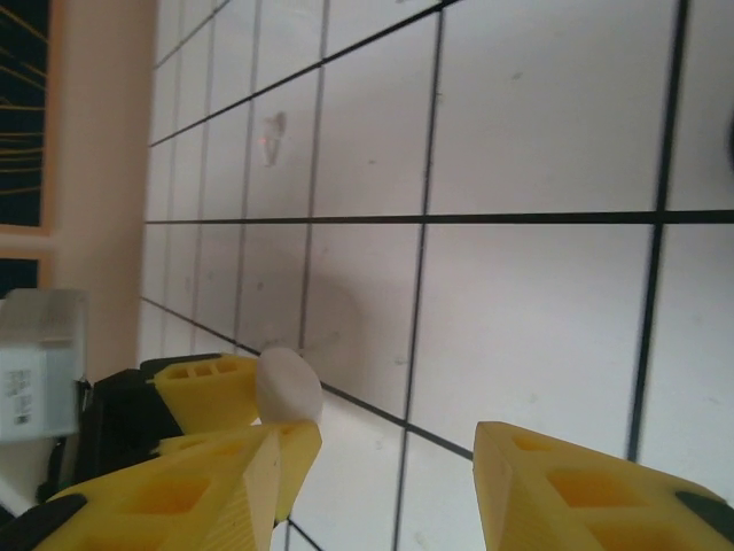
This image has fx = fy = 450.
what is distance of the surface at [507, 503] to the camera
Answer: 7.2cm.
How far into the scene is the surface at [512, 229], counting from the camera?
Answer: 18.0cm.
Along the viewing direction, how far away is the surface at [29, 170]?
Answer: 58.2cm.
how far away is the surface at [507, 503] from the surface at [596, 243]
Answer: 11.0cm.
